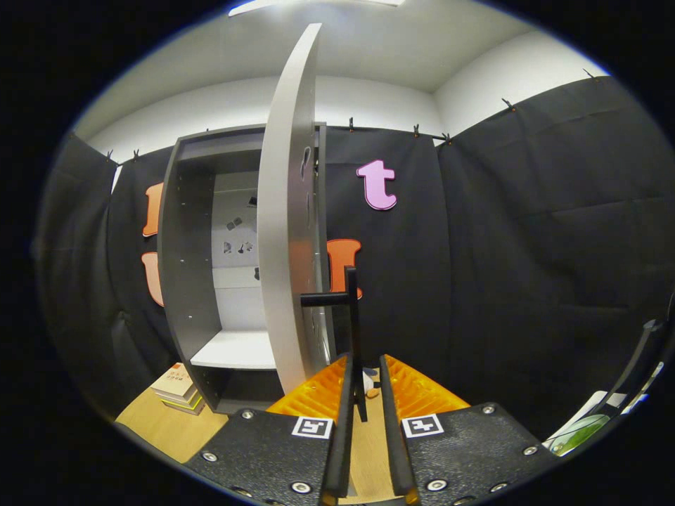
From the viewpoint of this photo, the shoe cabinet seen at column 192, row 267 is 51 centimeters away.
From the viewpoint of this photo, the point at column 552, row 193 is 47 centimeters away.
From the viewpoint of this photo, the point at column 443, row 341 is 98 centimeters away.
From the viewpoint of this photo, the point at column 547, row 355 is 45 centimeters away.
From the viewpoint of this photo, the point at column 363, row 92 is 121 centimeters away.
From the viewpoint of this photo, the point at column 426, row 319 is 98 centimeters away.
